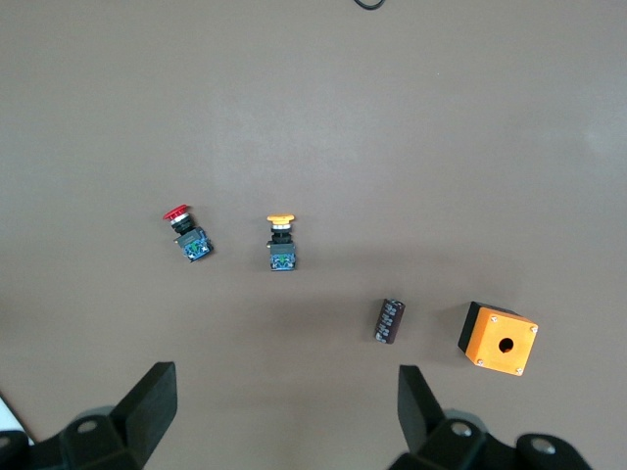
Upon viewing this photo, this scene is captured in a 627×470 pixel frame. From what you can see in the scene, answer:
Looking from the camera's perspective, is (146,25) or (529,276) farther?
(529,276)

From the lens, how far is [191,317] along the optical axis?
58.0 cm

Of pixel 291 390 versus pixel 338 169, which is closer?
pixel 338 169

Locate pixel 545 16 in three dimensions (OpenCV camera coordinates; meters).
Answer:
(0.324, -0.312, 0.531)

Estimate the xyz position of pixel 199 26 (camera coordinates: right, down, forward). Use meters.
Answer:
(-0.163, -0.294, 0.527)

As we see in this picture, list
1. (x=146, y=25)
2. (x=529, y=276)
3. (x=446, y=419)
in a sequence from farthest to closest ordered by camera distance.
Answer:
1. (x=529, y=276)
2. (x=146, y=25)
3. (x=446, y=419)

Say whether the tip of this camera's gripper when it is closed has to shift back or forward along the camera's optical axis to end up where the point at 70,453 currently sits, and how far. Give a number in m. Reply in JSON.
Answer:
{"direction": "back", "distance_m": 0.067}

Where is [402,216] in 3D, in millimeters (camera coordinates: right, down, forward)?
(128, -29, 564)

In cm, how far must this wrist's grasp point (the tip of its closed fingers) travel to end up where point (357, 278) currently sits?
41.8

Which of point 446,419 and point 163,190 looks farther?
point 163,190

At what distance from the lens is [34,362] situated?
1.921 ft

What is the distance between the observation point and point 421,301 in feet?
1.906

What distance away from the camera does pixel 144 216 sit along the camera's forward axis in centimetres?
55.9

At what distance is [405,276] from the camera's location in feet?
1.889

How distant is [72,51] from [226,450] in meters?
0.645

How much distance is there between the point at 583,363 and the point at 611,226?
0.221 m

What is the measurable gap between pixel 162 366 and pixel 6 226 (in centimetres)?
58.1

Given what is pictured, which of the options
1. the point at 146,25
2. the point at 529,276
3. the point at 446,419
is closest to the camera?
the point at 446,419

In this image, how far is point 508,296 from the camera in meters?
0.581

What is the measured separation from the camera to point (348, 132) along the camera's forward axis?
21.55 inches

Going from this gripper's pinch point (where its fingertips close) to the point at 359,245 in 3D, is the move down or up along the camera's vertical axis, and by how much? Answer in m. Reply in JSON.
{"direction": "up", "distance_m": 0.047}

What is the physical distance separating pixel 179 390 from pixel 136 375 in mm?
71

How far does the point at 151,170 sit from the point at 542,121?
575 mm

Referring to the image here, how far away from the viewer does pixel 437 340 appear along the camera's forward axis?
589 mm

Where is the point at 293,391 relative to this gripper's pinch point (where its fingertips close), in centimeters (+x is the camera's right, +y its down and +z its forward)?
(-2.5, 18.5, 43.3)

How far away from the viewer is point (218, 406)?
59.9 centimetres

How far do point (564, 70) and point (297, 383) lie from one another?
0.611 meters
